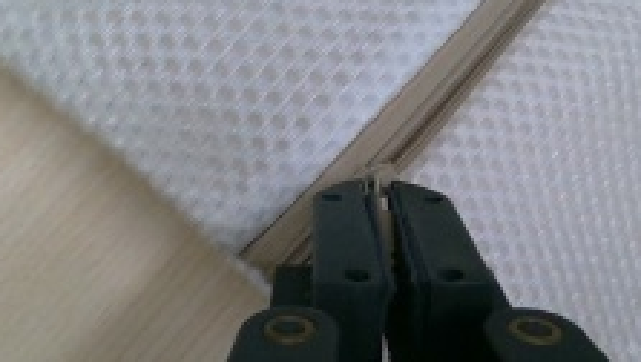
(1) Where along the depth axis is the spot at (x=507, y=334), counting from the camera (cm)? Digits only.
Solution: 7.0
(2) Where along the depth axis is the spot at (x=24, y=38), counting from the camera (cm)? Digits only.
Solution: 11.4
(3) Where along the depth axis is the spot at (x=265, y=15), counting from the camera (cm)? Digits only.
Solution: 12.1
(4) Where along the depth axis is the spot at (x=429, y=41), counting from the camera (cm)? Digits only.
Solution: 12.8
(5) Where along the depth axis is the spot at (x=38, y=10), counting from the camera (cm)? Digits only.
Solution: 11.5
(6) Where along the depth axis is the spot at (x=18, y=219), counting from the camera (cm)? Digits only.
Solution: 12.7
